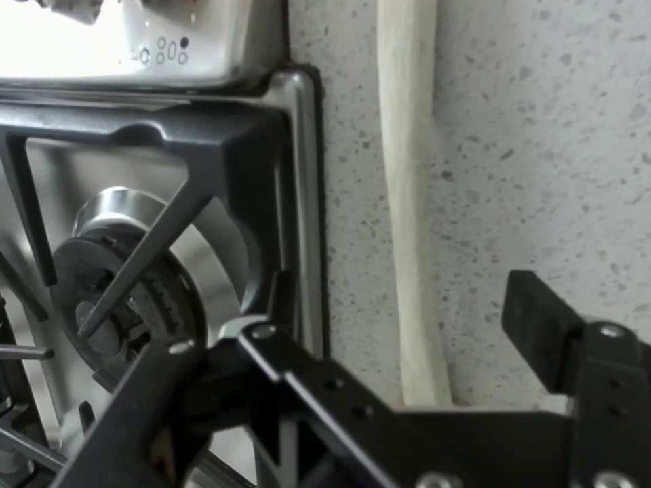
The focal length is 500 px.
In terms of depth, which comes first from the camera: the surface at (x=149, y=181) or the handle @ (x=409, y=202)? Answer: The handle @ (x=409, y=202) is closer.
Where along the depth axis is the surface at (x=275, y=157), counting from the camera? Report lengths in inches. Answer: That's 7.6 inches.
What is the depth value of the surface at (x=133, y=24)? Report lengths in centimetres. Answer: The surface at (x=133, y=24) sits about 19.5 centimetres away.
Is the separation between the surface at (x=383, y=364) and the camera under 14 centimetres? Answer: no
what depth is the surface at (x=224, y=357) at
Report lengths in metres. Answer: 0.119 metres or so.
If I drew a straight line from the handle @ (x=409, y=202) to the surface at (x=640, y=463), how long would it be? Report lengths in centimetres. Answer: About 13.2 centimetres.
